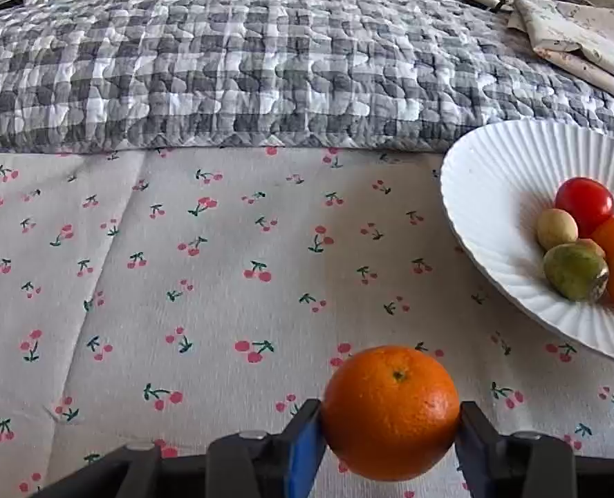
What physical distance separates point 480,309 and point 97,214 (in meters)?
0.23

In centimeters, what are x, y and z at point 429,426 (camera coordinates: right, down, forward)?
(3.0, 4.5, 12.3)

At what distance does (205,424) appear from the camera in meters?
0.21

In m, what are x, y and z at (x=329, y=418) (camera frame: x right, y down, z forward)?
(0.005, 0.045, 0.132)

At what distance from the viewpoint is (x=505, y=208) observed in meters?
0.29

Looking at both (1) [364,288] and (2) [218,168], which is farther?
(2) [218,168]

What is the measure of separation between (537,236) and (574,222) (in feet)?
0.08

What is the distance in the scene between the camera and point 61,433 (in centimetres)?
19.9

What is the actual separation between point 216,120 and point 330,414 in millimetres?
258

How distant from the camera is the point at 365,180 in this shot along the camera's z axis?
0.33 meters

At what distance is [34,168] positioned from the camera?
33.5cm

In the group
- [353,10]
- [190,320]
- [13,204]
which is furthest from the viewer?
[353,10]

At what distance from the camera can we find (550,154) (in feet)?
1.07

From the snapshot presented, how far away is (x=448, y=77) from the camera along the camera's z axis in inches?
14.37

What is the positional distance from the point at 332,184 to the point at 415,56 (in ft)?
0.44

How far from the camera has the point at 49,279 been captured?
0.26 m

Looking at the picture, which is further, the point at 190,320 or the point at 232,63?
the point at 232,63

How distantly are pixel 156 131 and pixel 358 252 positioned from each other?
0.17 m

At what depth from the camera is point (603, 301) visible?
0.25m

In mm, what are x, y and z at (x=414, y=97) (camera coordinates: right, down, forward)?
(74, -110, 354)

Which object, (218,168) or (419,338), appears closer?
(419,338)

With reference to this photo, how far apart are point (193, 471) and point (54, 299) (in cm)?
19.6

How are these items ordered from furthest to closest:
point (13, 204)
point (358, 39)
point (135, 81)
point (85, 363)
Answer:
point (358, 39) → point (135, 81) → point (13, 204) → point (85, 363)
